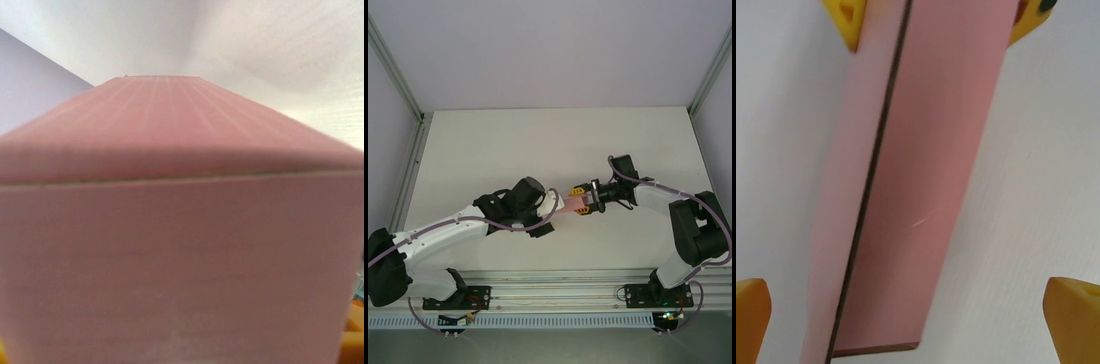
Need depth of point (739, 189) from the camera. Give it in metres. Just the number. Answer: 0.262
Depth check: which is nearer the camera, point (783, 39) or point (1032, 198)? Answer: point (1032, 198)
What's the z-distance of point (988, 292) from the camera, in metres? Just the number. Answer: 0.205
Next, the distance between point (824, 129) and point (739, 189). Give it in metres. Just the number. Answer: 0.098
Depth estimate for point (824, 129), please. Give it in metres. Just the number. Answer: 0.250
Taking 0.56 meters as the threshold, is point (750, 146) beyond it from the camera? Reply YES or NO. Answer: NO.
